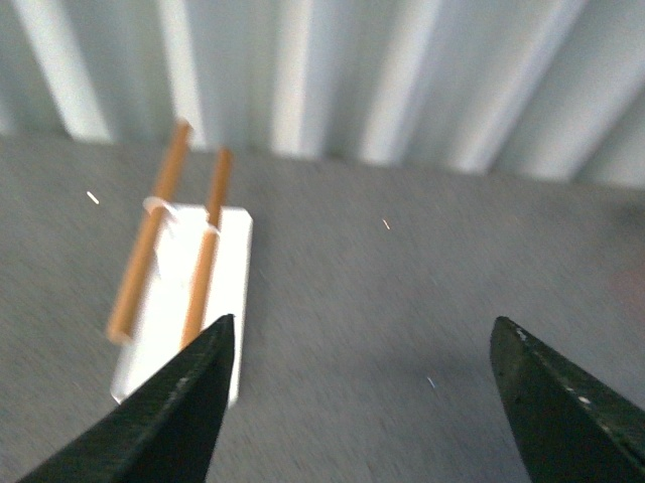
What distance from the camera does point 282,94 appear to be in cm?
57.0

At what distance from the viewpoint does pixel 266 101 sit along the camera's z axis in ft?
1.92

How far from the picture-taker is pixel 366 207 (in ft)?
1.87

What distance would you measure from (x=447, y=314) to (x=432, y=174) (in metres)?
0.27

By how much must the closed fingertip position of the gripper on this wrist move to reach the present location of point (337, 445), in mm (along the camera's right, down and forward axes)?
(4, 151, 247)

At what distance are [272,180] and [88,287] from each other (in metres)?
0.28

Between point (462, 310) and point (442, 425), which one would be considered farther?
point (462, 310)

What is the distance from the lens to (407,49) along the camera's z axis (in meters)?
0.53

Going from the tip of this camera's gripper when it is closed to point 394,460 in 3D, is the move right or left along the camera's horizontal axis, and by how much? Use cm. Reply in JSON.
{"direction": "right", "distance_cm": 5.4}

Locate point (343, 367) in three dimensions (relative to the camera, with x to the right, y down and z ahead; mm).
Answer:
(21, 119, 399)

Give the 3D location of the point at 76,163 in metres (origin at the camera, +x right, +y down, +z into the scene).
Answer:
(-0.340, -0.116, 0.550)

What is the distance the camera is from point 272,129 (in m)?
0.61

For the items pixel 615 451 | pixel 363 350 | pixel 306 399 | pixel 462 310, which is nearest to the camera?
pixel 615 451

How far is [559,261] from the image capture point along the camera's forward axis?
21.84 inches

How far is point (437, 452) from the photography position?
0.36m

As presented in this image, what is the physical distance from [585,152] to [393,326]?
464mm

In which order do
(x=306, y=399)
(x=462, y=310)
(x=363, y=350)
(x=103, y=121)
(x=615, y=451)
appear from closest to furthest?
1. (x=615, y=451)
2. (x=306, y=399)
3. (x=363, y=350)
4. (x=462, y=310)
5. (x=103, y=121)

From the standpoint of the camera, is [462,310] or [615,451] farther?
[462,310]

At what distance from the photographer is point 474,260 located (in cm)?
52.9

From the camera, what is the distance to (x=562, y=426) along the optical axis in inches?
2.92

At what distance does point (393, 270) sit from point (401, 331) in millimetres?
86

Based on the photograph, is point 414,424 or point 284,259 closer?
point 414,424

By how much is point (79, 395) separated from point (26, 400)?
0.133 ft

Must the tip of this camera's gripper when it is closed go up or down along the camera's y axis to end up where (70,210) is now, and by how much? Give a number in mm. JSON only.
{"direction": "up", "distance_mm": 67}

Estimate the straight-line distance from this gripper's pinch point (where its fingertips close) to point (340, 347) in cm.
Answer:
32.1

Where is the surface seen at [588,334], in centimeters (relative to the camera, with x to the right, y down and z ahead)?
(31.5, 10.3, 47.3)

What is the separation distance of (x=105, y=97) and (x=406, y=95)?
425 millimetres
